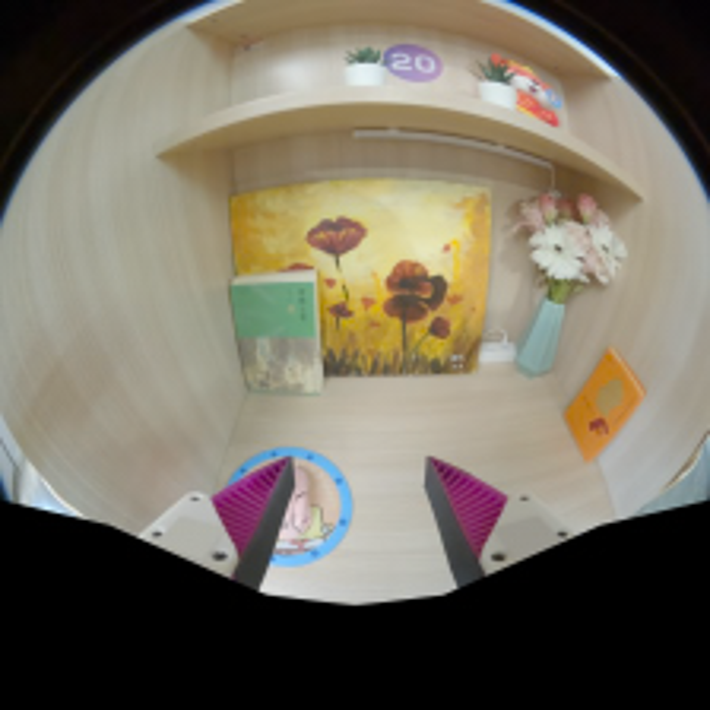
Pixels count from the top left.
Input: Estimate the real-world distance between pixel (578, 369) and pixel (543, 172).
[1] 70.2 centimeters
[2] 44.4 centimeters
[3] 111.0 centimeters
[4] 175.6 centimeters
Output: 2
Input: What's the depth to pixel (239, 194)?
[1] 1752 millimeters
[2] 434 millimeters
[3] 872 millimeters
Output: 2
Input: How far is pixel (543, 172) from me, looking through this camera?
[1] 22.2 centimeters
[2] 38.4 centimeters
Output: 2
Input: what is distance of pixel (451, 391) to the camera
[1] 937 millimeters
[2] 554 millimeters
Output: 2
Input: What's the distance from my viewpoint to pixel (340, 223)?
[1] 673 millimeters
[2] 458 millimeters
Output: 2
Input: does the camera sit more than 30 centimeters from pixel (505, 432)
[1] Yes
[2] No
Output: 1
